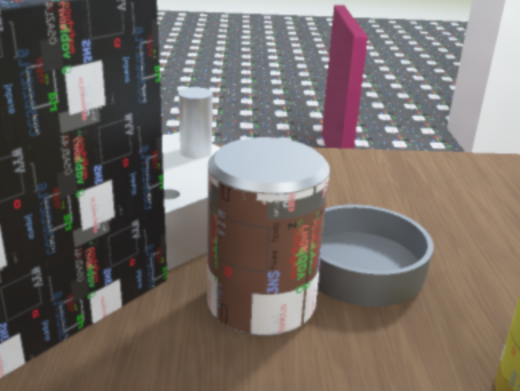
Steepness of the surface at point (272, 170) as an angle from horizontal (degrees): 0
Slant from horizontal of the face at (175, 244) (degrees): 90
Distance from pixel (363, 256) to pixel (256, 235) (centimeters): 14.4
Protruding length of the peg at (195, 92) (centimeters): 5.3
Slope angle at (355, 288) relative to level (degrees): 87
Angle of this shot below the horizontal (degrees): 28
